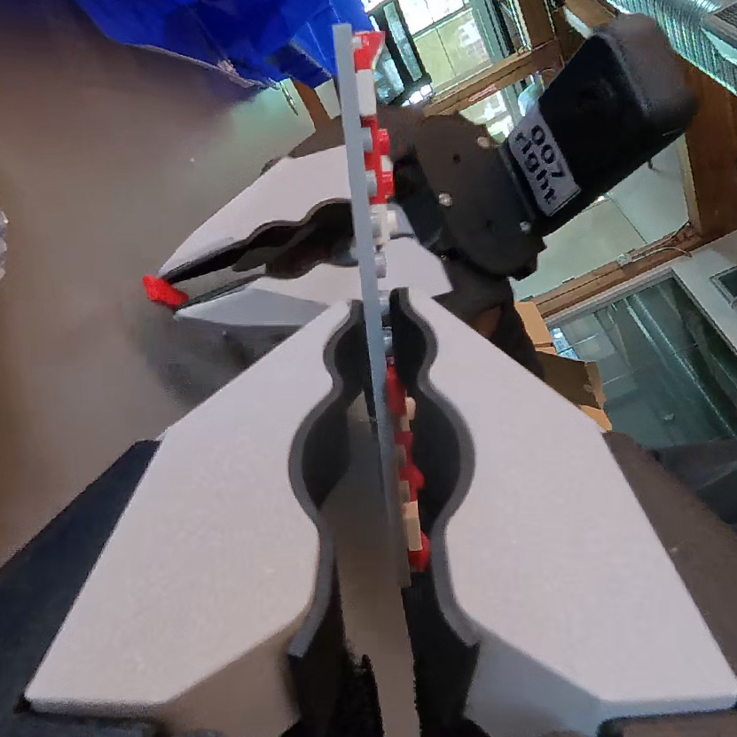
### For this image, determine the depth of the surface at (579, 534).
8.0 cm

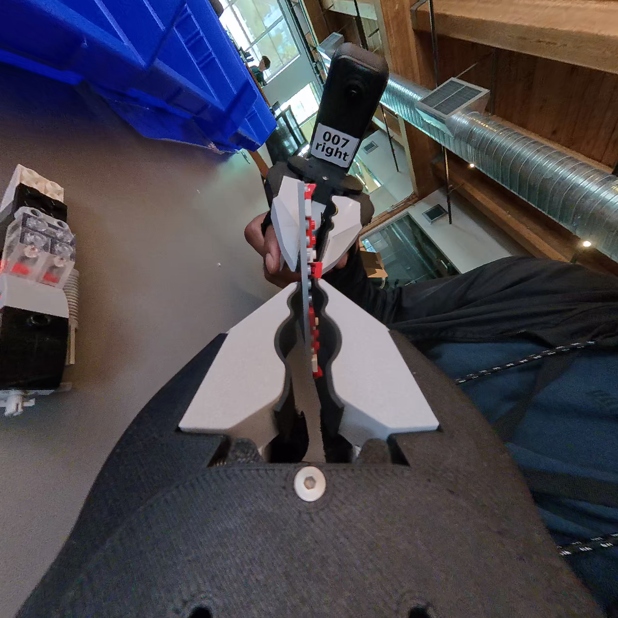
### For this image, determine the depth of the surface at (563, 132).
281.5 cm

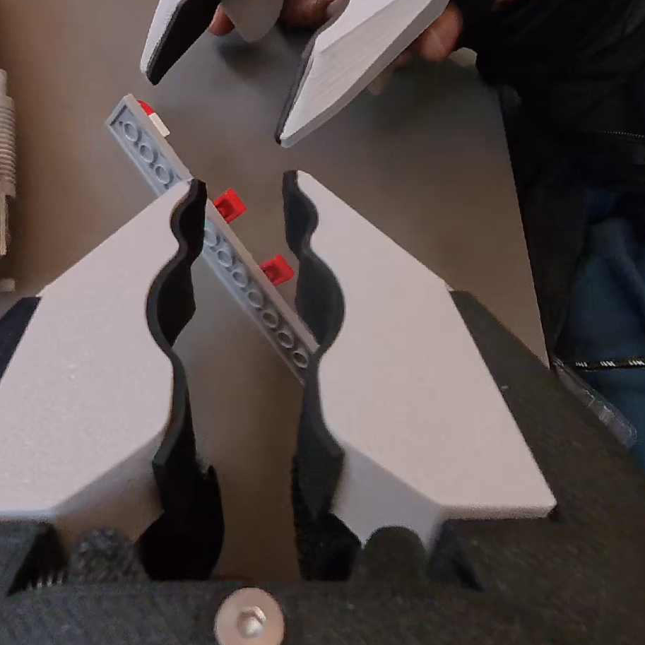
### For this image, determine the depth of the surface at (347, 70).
14.5 cm

